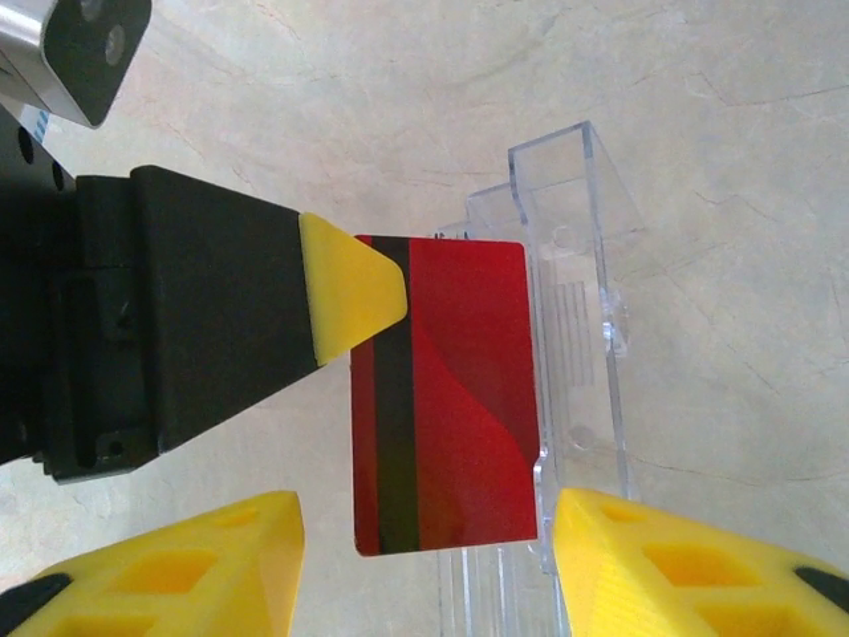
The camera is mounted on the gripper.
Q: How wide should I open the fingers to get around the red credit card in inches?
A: 2.1 in
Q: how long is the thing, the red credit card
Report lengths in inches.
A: 3.4 in
